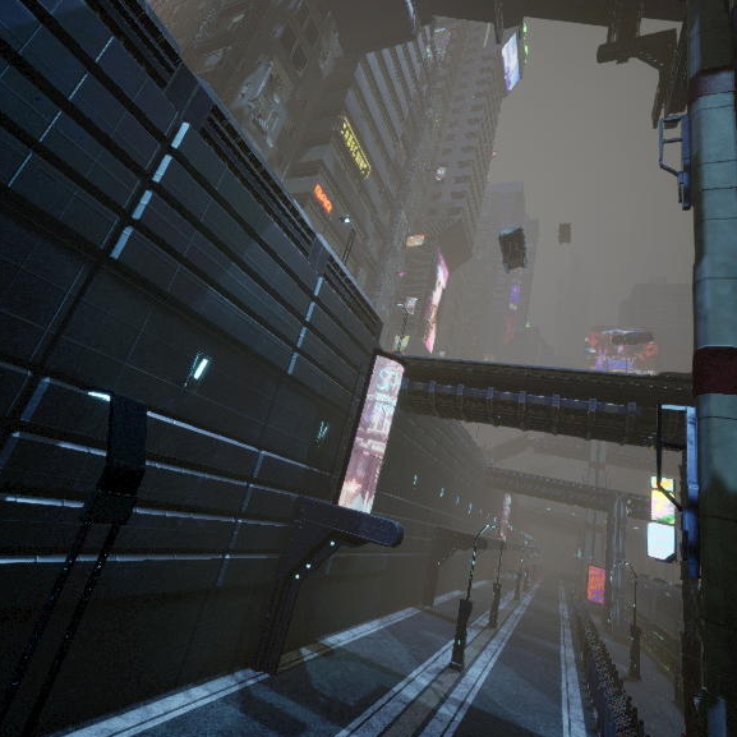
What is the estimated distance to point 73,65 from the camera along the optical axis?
684 cm

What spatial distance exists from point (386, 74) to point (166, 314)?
39.0 metres

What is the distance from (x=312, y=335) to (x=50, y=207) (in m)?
7.80

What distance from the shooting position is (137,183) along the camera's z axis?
7997mm

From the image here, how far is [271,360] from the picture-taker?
39.3 feet

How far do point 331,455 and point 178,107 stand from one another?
463 inches

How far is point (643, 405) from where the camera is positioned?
15658mm

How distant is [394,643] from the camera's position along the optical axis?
1810cm

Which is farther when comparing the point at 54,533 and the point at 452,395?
the point at 452,395

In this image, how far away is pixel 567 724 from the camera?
46.3ft

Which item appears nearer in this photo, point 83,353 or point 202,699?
point 83,353

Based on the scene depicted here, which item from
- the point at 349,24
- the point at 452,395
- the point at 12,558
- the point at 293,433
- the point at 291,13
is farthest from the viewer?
the point at 349,24

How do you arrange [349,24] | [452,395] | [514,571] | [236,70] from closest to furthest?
[452,395] → [236,70] → [349,24] → [514,571]

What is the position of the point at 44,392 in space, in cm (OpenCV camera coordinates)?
(-541, 39, 702)

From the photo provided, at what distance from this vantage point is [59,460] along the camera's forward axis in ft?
24.1

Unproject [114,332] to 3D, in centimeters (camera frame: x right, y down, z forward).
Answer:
(-496, -72, 814)

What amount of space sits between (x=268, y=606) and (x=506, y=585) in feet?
155

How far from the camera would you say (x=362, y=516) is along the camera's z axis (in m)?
12.8

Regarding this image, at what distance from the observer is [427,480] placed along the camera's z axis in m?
27.1

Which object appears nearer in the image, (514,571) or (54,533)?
(54,533)

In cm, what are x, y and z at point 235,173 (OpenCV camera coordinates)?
(-354, -526, 1089)

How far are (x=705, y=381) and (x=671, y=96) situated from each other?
16.3 metres

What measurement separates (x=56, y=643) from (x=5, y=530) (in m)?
2.68
